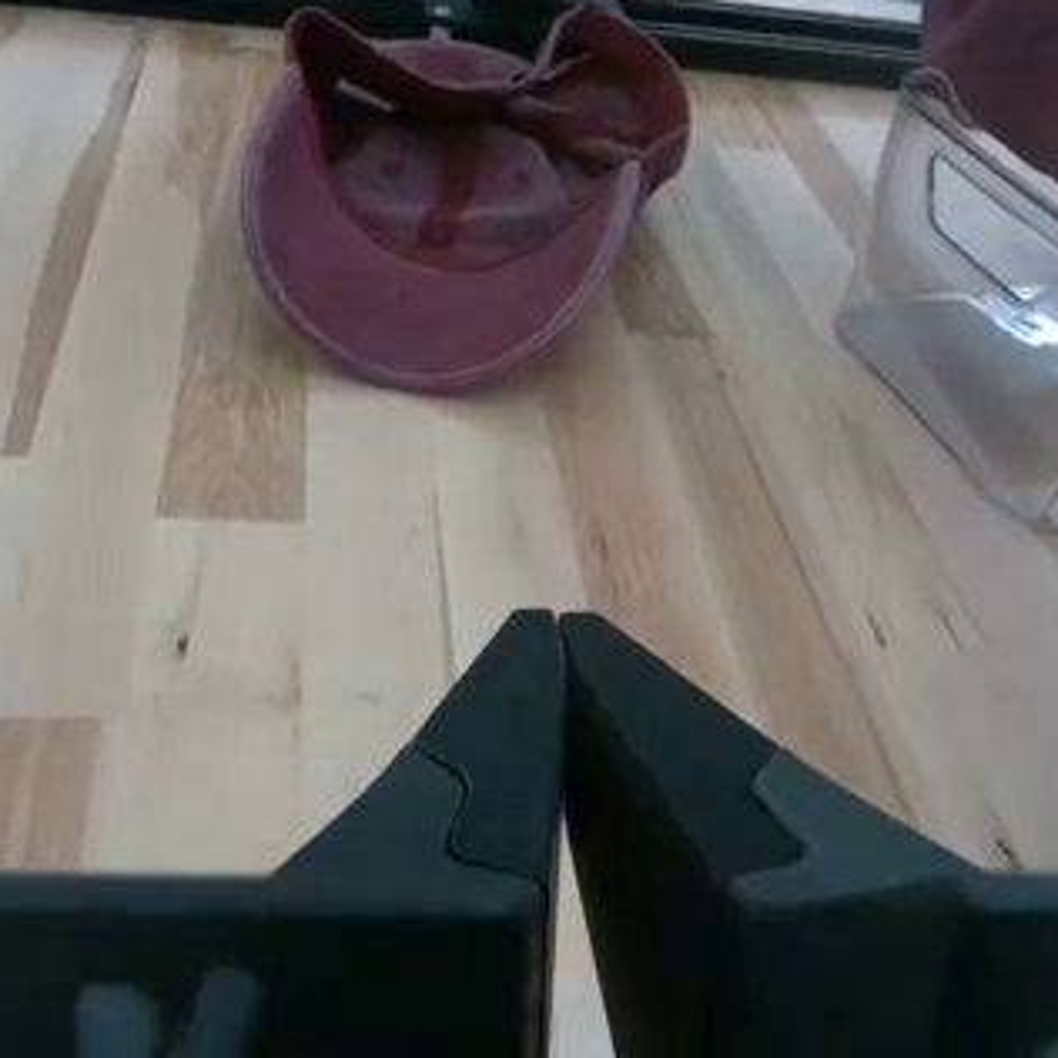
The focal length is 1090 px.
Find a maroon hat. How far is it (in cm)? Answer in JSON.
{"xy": [453, 172], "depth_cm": 50.2}
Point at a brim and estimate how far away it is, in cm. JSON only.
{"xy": [423, 326], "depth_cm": 41.8}
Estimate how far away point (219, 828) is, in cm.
26.6
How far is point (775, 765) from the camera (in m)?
0.072
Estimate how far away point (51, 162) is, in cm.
49.2
